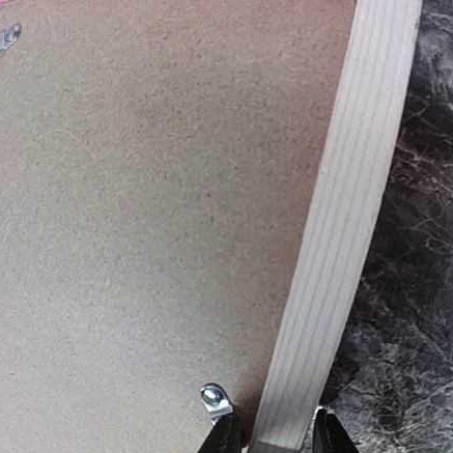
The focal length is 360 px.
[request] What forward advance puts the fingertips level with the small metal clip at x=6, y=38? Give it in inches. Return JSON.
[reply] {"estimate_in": 2.0}
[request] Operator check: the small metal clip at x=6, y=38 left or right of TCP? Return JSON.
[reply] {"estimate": "left"}
